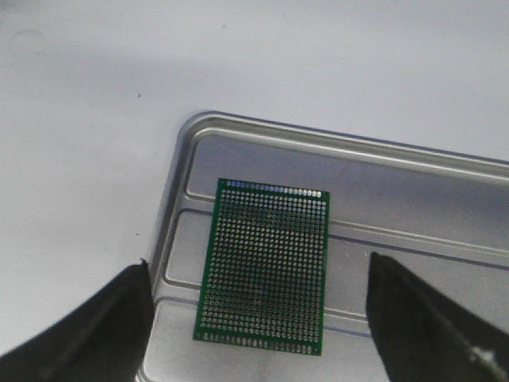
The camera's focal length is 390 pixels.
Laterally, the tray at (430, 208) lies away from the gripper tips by 3.6in to the right.
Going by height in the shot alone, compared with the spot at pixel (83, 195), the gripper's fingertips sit lower.
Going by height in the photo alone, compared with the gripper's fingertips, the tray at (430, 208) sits higher.
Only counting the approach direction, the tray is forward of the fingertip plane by 3.7in.
